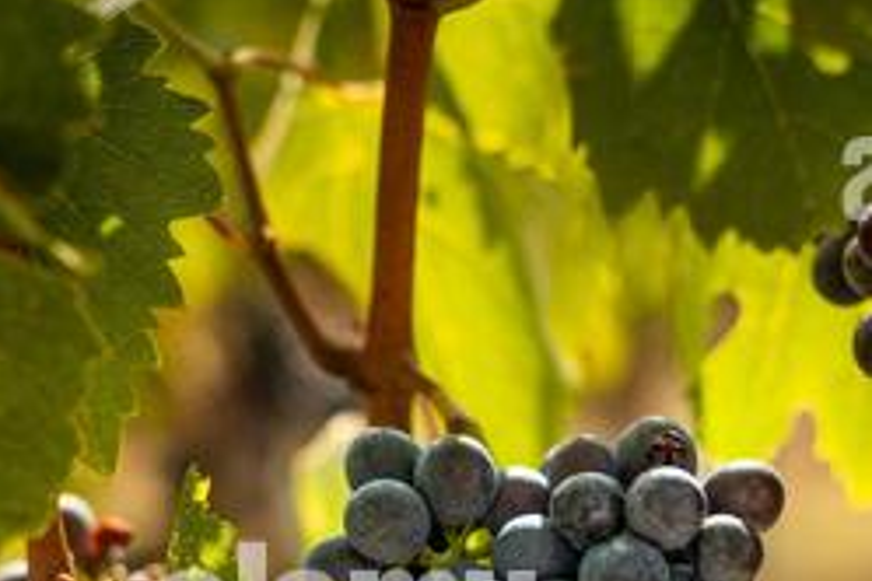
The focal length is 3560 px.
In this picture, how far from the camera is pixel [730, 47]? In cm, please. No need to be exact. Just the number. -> 69
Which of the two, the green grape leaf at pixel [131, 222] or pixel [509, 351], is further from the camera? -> pixel [509, 351]
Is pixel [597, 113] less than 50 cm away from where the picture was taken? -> No
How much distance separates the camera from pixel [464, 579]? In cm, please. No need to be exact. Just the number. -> 60
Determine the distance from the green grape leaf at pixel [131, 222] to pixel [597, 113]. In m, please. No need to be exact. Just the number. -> 0.12
